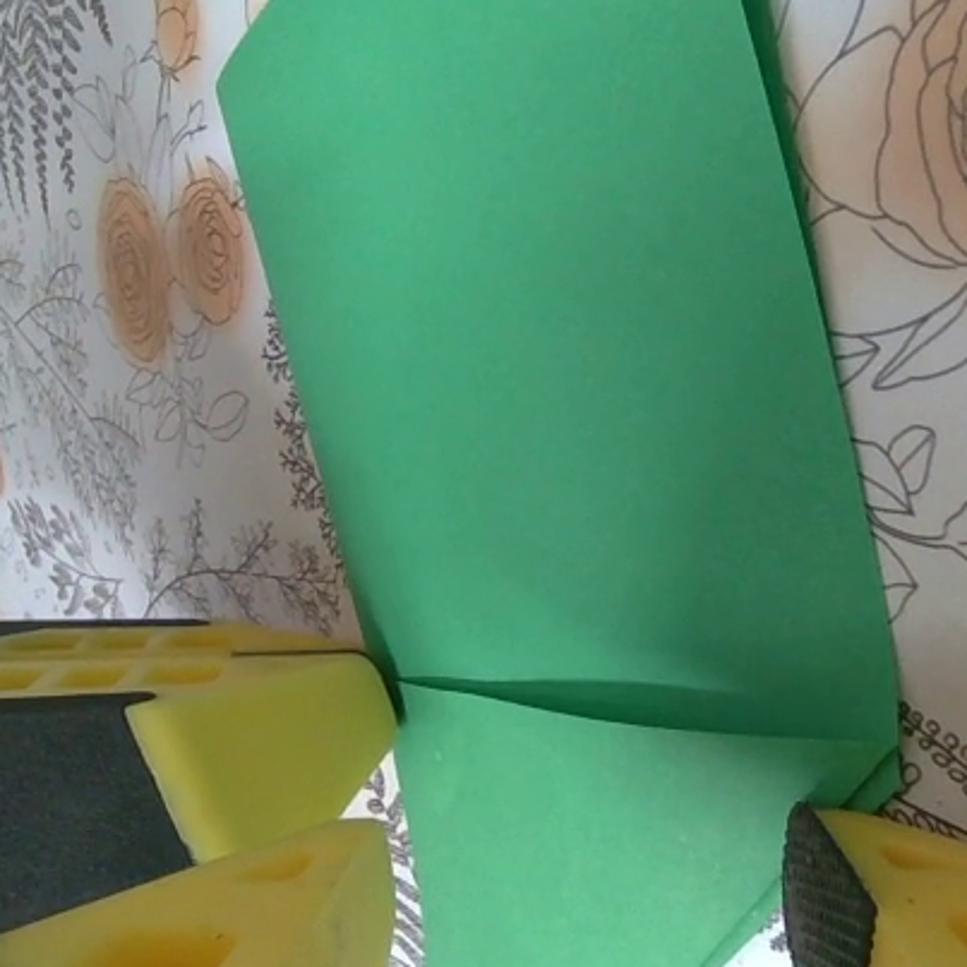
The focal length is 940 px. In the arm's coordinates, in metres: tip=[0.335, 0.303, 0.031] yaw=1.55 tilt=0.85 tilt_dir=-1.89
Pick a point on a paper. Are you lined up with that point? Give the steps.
Paper: pixel (519, 193)
Where the gripper would land if lowered straight down: (700, 796)
Error right in the image ≈ -0.024 m
Error up in the image ≈ 0.067 m
Image right, in the arm's axes = (cos(yaw), sin(yaw)) = (cos(1.55), sin(1.55)) = (0.021, 1.000)
Image up, in the arm's axes = (-sin(yaw), cos(yaw)) = (-1.000, 0.021)
Move = error right × image right + error up × image up = -0.024 × (0.021, 1.000) + 0.067 × (-1.000, 0.021) = (-0.068, -0.023) m
Target = tip + move = (0.335, 0.303) + (-0.068, -0.023) = (0.267, 0.280) m
Distance to move = √((-0.068)² + (-0.023)²) = 0.072 m
Lined up (within 0.02 m)? 0.072 ≥ 0.02, so no
